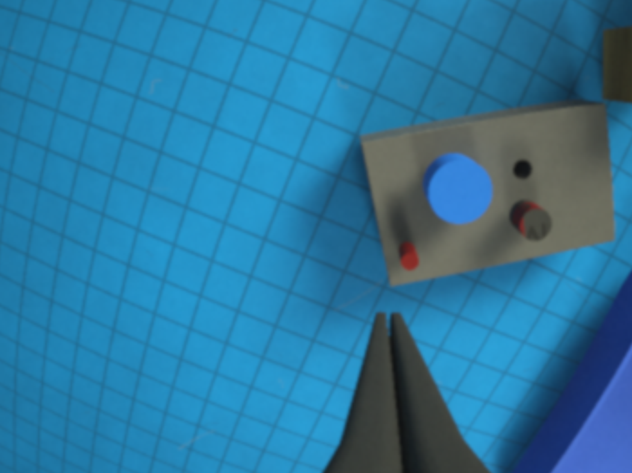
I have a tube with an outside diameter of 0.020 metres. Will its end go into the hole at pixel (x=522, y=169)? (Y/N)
N
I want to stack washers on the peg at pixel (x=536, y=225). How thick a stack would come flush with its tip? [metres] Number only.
0.017
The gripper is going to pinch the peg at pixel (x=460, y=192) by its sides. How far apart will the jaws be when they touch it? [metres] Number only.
0.027
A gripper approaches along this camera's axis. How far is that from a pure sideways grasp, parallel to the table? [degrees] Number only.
72
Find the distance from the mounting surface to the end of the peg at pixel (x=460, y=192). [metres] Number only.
0.018
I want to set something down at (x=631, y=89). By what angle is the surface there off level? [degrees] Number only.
90
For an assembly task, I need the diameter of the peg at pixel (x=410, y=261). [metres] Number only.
0.008
